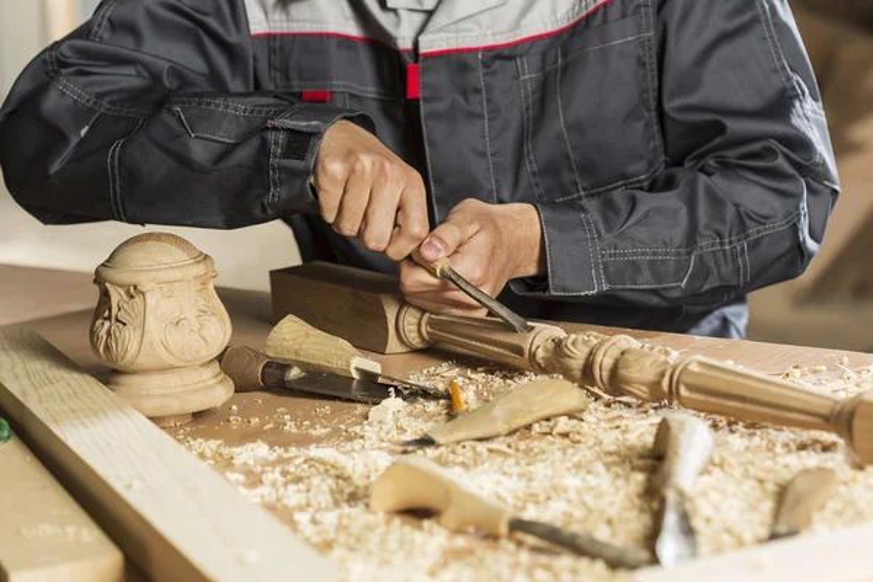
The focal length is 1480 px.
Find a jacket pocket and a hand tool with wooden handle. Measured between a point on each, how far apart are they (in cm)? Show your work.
Jacket pocket: at (591, 111), depth ≈ 156.4 cm
Hand tool with wooden handle: at (480, 509), depth ≈ 94.0 cm
Offset across the image ≈ 35.6 cm
Depth offset = 156.4 - 94.0 = 62.4 cm
Straight-line distance = √(offset across the image² + depth offset²) = √(35.6² + 62.4²) = 71.8 cm
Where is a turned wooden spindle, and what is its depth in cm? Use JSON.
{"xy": [162, 328], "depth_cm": 114.1}
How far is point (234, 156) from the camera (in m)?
1.433
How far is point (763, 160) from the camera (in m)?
1.516
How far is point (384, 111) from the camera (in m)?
1.618
